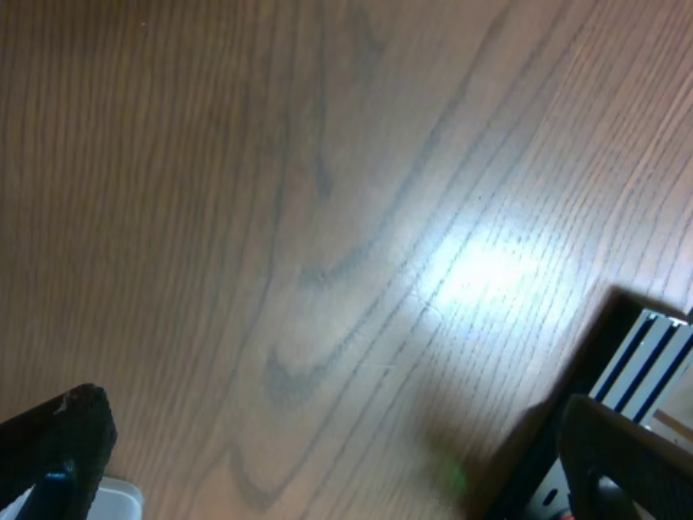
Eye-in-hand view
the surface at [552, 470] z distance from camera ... 0.33 m.
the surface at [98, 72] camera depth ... 0.21 m.
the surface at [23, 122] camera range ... 0.22 m.
